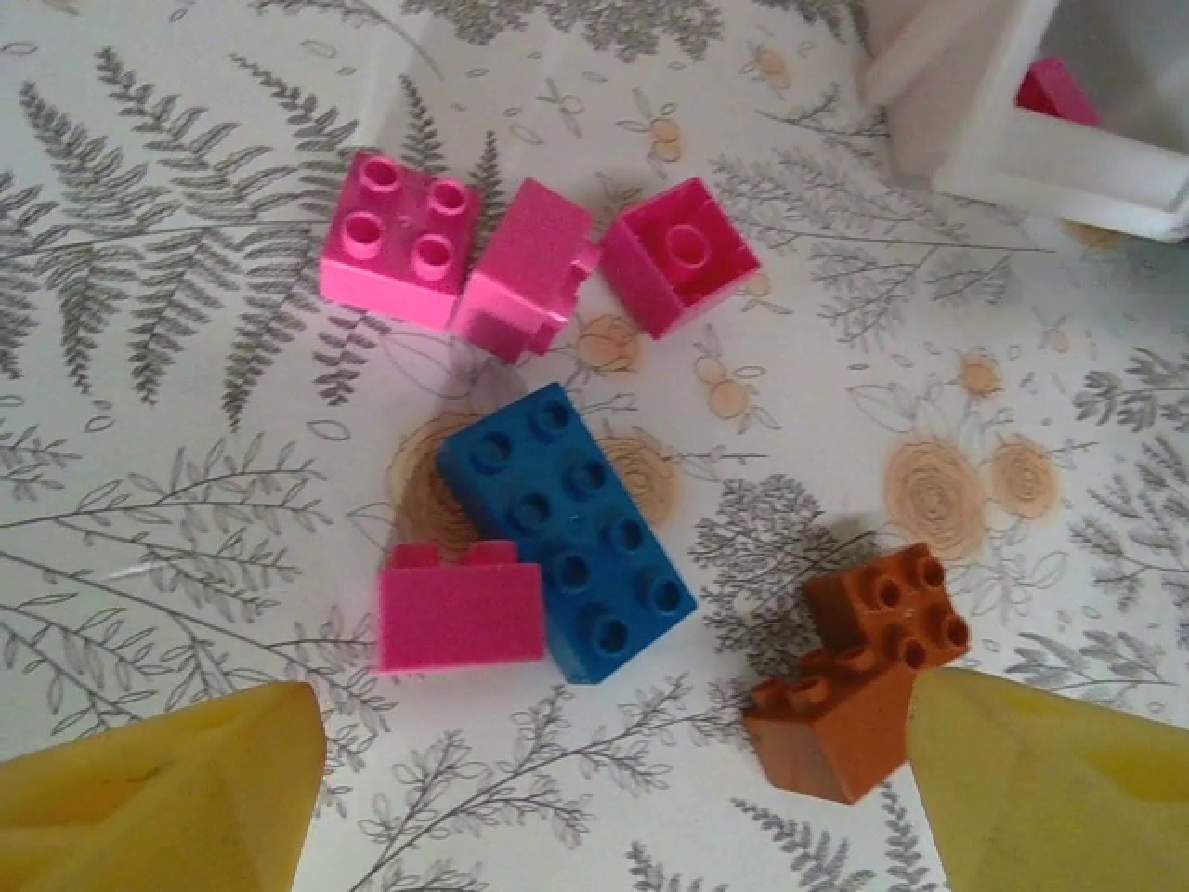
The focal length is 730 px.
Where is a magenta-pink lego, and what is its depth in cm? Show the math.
Location: (675, 255)
Edges: (617, 292), (727, 219)
Size in the image = √((727 − 617)² + (292 − 219)²) = 132 px
Physical size ≈ 3.6 cm
Distance from the camera = focal length × physical size / size in the image = 730 × 3.6 / 132 = 19.9 cm
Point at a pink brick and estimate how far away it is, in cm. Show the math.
Location: (472, 612)
Edges: (378, 608), (543, 604)
Size in the image = √((543 − 378)² + (608 − 604)²) = 165 px
Physical size ≈ 3.2 cm
Distance from the camera = focal length × physical size / size in the image = 730 × 3.2 / 165 = 14.2 cm
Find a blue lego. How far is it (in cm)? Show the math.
Location: (530, 474)
Edges: (492, 417), (638, 652)
Size in the image = √((638 − 492)² + (652 − 417)²) = 277 px
Physical size ≈ 6.2 cm
Distance from the camera = focal length × physical size / size in the image = 730 × 6.2 / 277 = 16.3 cm
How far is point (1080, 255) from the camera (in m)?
0.29
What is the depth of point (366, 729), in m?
0.15
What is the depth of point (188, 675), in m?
0.15
